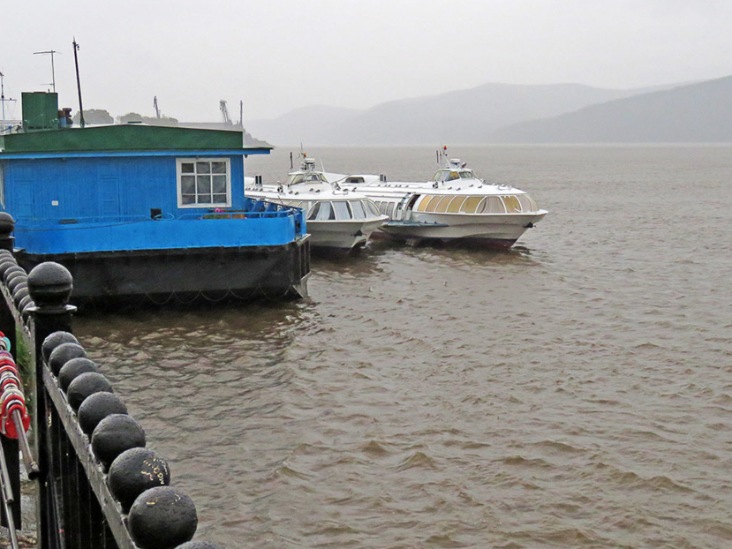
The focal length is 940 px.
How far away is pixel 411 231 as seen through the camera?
37.4m

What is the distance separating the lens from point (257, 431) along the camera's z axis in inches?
581

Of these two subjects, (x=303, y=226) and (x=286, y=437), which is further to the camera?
(x=303, y=226)

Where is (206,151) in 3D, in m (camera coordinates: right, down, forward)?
(-3.86, -2.98, 22.79)

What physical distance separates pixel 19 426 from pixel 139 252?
1784 cm

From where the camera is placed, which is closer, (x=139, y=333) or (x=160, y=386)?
(x=160, y=386)

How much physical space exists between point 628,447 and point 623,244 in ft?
91.8

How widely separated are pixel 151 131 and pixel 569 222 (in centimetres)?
3307

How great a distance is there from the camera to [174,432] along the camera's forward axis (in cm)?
1451

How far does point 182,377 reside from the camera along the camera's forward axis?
58.3ft

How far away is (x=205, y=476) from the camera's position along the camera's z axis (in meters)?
12.9

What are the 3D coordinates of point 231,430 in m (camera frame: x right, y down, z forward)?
(-2.10, 2.44, 14.77)

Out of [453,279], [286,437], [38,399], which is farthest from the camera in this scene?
[453,279]

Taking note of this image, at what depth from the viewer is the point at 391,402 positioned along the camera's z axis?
648 inches

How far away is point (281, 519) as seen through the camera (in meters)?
11.7

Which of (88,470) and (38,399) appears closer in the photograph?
(88,470)

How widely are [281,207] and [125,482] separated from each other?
22110mm

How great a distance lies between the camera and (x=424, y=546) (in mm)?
10968

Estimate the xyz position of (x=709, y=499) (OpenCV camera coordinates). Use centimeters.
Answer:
(451, 295, 1220)

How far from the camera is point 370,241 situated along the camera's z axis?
129ft

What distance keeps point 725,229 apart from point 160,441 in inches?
1524

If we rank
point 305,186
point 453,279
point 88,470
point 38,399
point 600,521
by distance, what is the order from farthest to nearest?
1. point 305,186
2. point 453,279
3. point 600,521
4. point 38,399
5. point 88,470

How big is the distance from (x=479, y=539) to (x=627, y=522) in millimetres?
1954
